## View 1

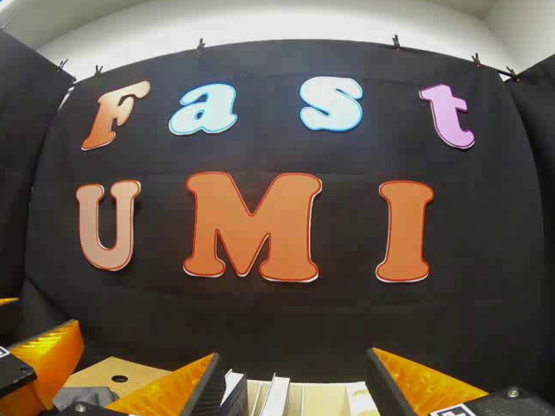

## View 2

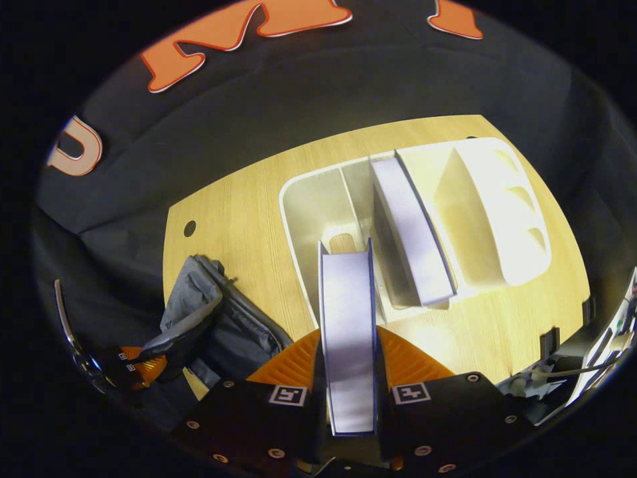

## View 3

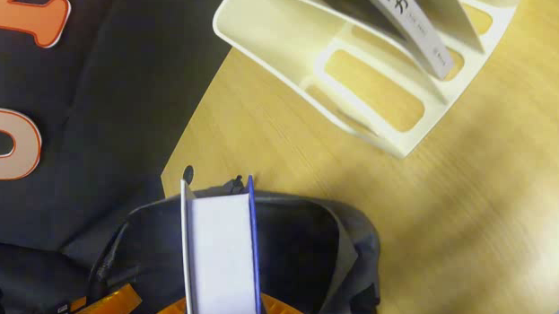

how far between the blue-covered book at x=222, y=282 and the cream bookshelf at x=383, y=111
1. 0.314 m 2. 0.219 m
1
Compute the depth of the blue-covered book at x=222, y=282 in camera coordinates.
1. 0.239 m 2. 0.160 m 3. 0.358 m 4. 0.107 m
4
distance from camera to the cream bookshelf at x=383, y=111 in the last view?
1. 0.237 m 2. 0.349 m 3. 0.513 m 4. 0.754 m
2
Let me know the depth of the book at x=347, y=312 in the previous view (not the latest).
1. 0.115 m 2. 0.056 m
1
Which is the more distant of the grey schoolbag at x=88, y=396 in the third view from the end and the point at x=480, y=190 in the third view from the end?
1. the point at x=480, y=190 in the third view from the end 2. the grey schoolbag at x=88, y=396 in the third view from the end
1
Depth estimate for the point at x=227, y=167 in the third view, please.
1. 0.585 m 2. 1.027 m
1
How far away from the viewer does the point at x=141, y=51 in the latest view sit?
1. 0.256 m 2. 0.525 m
2
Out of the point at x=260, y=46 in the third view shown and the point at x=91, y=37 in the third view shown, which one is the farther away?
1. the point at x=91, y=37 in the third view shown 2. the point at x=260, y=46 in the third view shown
1
